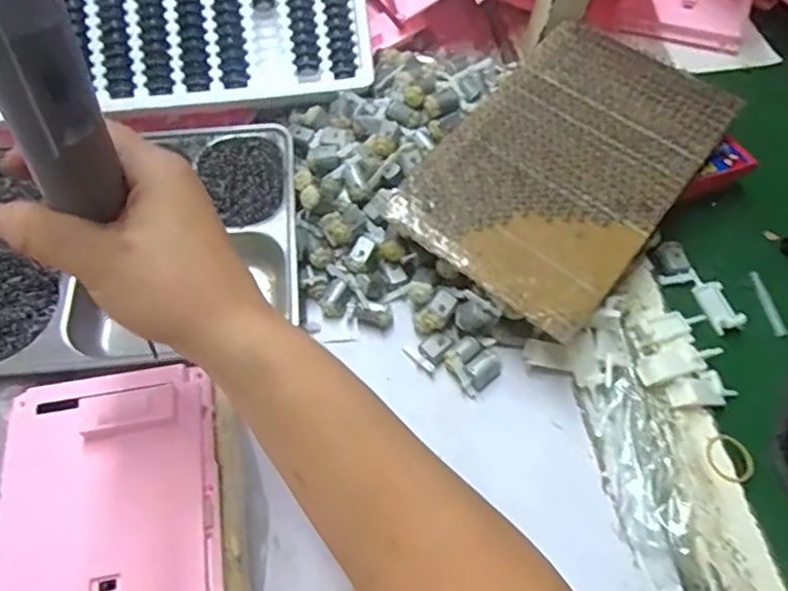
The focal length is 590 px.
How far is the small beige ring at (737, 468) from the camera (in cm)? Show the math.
Endpoints: (730, 435), (730, 483)
Physical size ≈ 3.2 cm
Apparent size = 483 - 435 = 48 px
Depth = focal length · physical size / apparent size = 590 · 3.2 / 48 = 39.3 cm
